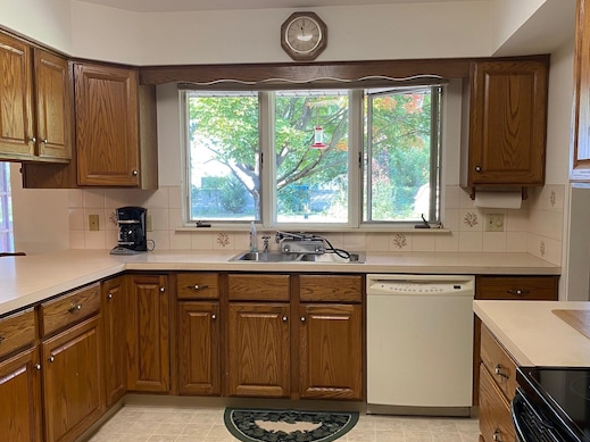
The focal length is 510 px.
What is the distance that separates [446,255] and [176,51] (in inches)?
81.7

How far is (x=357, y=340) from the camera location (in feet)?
9.40

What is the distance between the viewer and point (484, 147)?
297 cm

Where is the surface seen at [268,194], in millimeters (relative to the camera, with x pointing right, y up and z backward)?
(-175, 175, -3487)

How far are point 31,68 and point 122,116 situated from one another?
21.6 inches

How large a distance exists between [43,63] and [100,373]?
1.69 meters

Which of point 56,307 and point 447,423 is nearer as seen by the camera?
point 56,307

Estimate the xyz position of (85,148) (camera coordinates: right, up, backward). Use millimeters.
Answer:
(-1251, 433, -3160)

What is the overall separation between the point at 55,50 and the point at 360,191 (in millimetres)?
1975

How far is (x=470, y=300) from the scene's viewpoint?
2.76 m

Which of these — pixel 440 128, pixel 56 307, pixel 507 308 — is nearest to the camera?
pixel 507 308

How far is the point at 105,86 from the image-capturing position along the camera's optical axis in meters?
3.16

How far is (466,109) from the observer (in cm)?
308

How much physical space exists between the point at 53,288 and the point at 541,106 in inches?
107

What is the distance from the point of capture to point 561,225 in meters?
2.69

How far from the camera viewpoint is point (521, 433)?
118 centimetres

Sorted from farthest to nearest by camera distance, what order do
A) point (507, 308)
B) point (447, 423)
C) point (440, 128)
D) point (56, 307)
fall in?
point (440, 128) → point (447, 423) → point (56, 307) → point (507, 308)

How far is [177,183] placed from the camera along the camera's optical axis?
11.6 ft

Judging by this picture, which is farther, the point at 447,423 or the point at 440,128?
the point at 440,128

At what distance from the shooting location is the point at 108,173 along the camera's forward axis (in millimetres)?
3187

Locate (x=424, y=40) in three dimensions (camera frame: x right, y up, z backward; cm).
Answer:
(75, 105, -299)

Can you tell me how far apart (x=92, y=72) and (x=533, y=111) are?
8.48 feet
